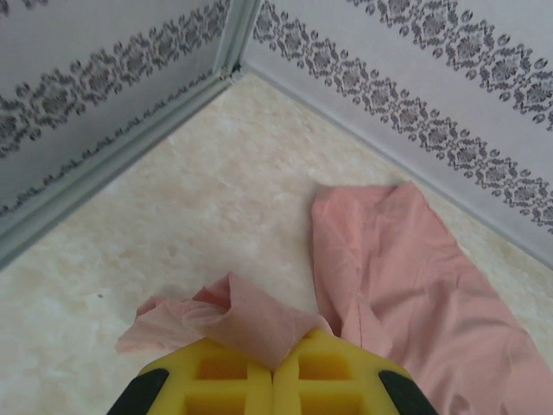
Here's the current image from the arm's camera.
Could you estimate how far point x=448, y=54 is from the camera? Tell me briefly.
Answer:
In camera coordinates, point x=448, y=54 has a depth of 49.8 centimeters.
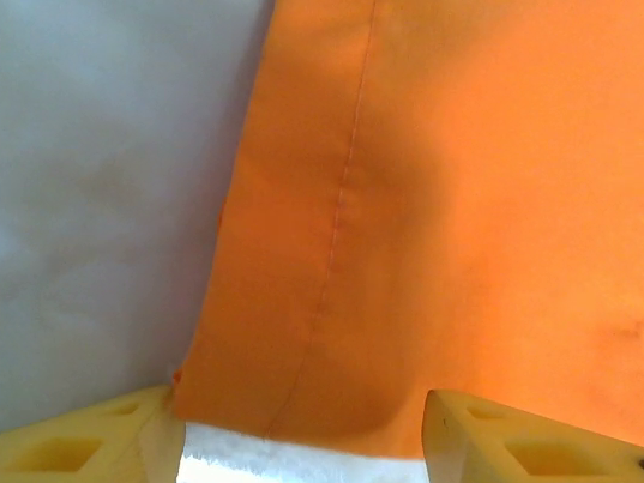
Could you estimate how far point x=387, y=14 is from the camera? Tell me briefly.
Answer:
In camera coordinates, point x=387, y=14 has a depth of 10.4 centimeters.
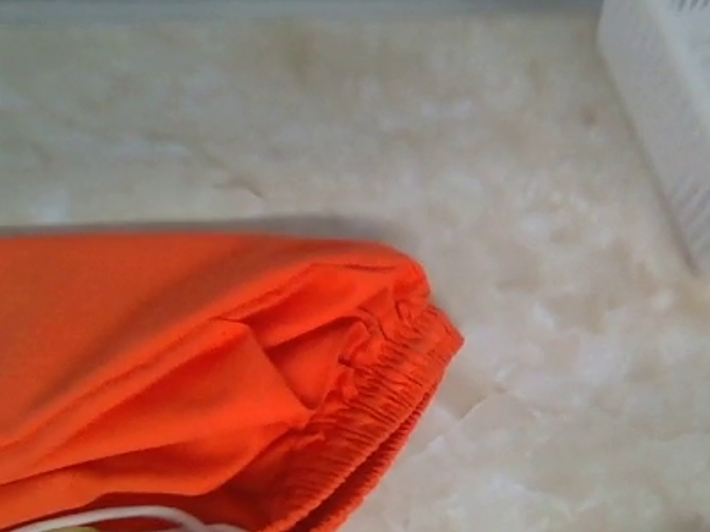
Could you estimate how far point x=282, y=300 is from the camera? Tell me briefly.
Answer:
In camera coordinates, point x=282, y=300 has a depth of 32.4 centimeters.
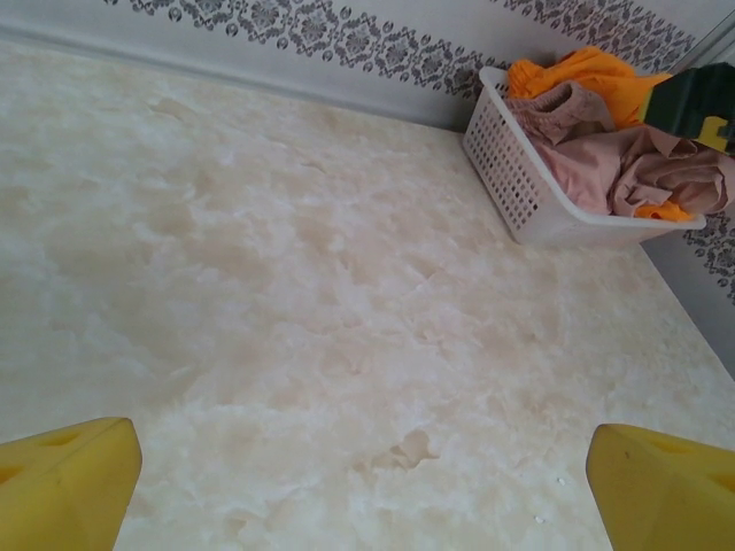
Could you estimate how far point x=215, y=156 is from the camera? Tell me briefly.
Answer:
In camera coordinates, point x=215, y=156 has a depth of 44.2 centimeters.
